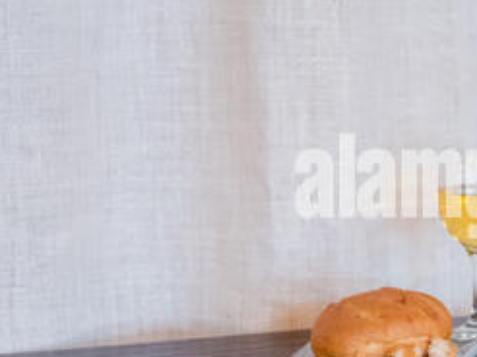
camera range to the bread roll at (384, 330) (centimeters): 119.0
